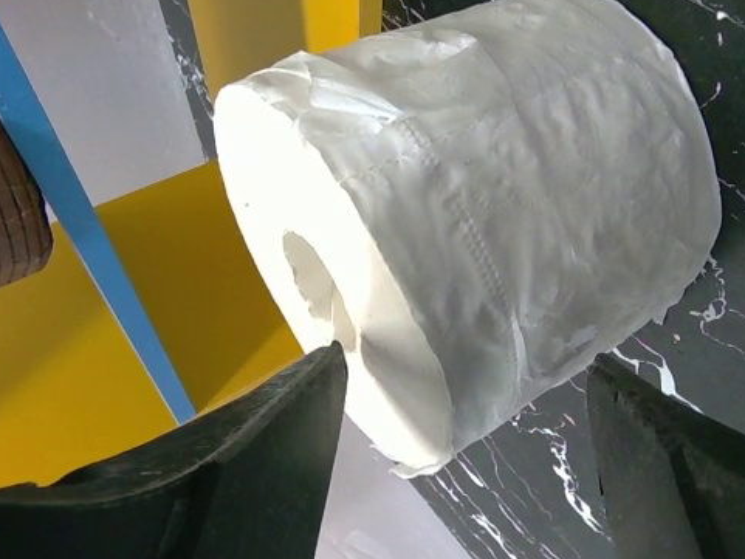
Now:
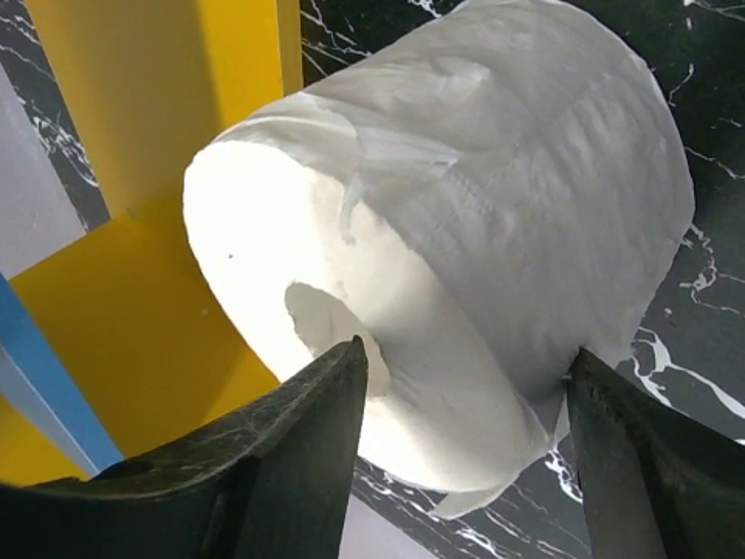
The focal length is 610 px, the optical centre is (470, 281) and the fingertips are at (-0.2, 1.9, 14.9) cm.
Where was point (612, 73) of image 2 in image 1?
[626, 59]
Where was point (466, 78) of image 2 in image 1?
[453, 45]
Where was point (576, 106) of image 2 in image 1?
[571, 83]
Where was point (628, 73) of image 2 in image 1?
[646, 61]
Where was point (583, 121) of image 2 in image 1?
[573, 98]
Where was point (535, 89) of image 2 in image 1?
[521, 61]
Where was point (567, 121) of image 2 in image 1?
[554, 96]
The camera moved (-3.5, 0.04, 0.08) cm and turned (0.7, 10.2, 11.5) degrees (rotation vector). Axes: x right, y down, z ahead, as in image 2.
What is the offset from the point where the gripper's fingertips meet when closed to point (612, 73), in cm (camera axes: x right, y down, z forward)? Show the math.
Same point in image 1: (626, 59)
Lens distortion: small
With the camera's turn undone = (626, 59) rotated by (-0.7, -10.2, -11.5) degrees = (470, 57)
Shift in x = 470 − 612 = -142 px
Pixels from centre = 470 − 470 = 0 px
Depth = (focal length × move right − pixels from centre × move ahead) ÷ shift = (610 × (-3.5) − 0 × 0.08) ÷ (-142) = (-2135 − 0) ÷ (-142) = -2135 ÷ (-142) = 15.0 cm
Right of the camera = (x − centre x) × depth ÷ focal length = (612 − 470) × 15.0 ÷ 610 = 3.5 cm
Down from the camera = (y − centre y) × depth ÷ focal length = (73 − 281) × 15.0 ÷ 610 = -5.1 cm
Offset = (right, down, depth) − fingertips = (3.5, -5.1, 15.0) − (-0.2, 1.9, 14.9) = (3.7, -7.0, 0.1) cm
Between the fingers? no
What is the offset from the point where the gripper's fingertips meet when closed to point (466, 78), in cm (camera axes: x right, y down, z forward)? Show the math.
Same point in image 1: (453, 45)
Lens distortion: small
With the camera's turn undone = (453, 45) rotated by (-0.7, -10.2, -11.5) degrees = (296, 66)
Shift in x = 296 − 466 = -170 px
Pixels from centre = 296 − 470 = -174 px
Depth = (focal length × move right − pixels from centre × move ahead) ÷ shift = (610 × (-3.5) − (-174) × 0.08) ÷ (-170) = (-2135 − (-13.92)) ÷ (-170) = -2121.08 ÷ (-170) = 12.5 cm
Right of the camera = (x − centre x) × depth ÷ focal length = (466 − 470) × 12.5 ÷ 610 = -0.1 cm
Down from the camera = (y − centre y) × depth ÷ focal length = (78 − 281) × 12.5 ÷ 610 = -4.2 cm
Offset = (right, down, depth) − fingertips = (-0.1, -4.2, 12.5) − (-0.2, 1.9, 14.9) = (0.1, -6.1, -2.4) cm
Between the fingers? no
